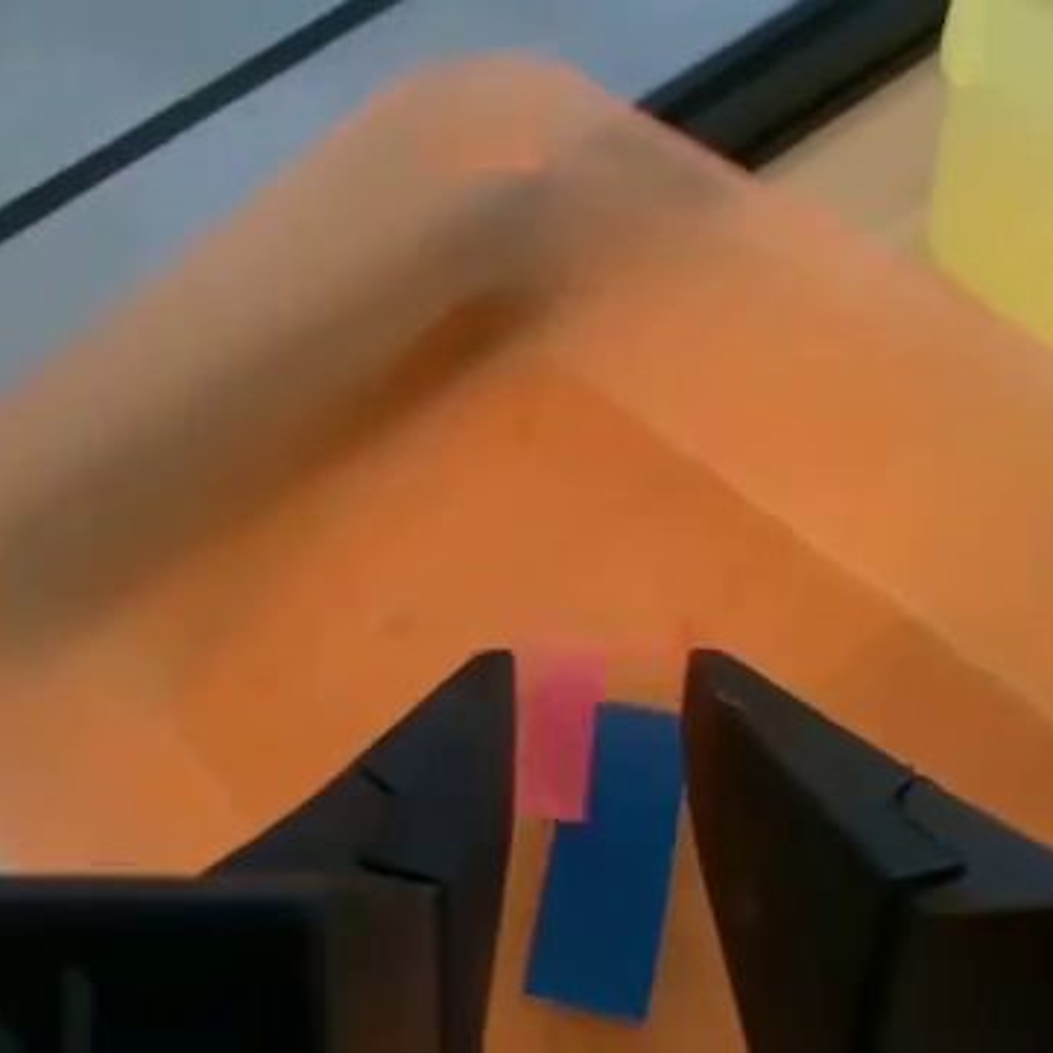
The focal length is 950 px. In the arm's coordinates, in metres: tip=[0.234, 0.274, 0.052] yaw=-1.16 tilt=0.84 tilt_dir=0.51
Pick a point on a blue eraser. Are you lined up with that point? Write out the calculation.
Blue eraser: at (606, 861)
Where the gripper would land if it went straight down: (618, 810)
Gap right in the picture: about -0.003 m
Gap up in the picture: about -0.009 m
Picture right, in the arm's axes = (cos(yaw), sin(yaw)) = (cos(-1.16), sin(-1.16)) = (0.399, -0.917)
Picture up, in the arm's axes = (-sin(yaw), cos(yaw)) = (0.917, 0.399)
Move = gap right * picture right + gap up * picture up = -0.003 * (0.399, -0.917) + (-0.009) * (0.917, 0.399) = (-0.009, -0.001) m
Goal = tip + move = (0.234, 0.274) + (-0.009, -0.001) = (0.225, 0.273) m
Distance to move = sqrt((-0.009)^2 + (-0.001)^2) = 0.009 m
Lined up (within 0.02 m)? 0.009 < 0.02, so yes
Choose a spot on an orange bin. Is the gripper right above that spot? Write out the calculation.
Orange bin: at (457, 381)
Where the gripper would land if it went straight down: (618, 810)
Gap right in the picture: about -0.030 m
Gap up in the picture: about 0.092 m
Picture right, in the arm's axes = (cos(yaw), sin(yaw)) = (cos(-1.16), sin(-1.16)) = (0.399, -0.917)
Picture up, in the arm's axes = (-sin(yaw), cos(yaw)) = (0.917, 0.399)
Move = gap right * picture right + gap up * picture up = -0.030 * (0.399, -0.917) + 0.092 * (0.917, 0.399) = (0.072, 0.064) m
Goal = tip + move = (0.234, 0.274) + (0.072, 0.064) = (0.306, 0.338) m
Distance to move = sqrt(0.072^2 + 0.064^2) = 0.096 m
Lined up (within 0.02 m)? 0.096 >= 0.02, so no
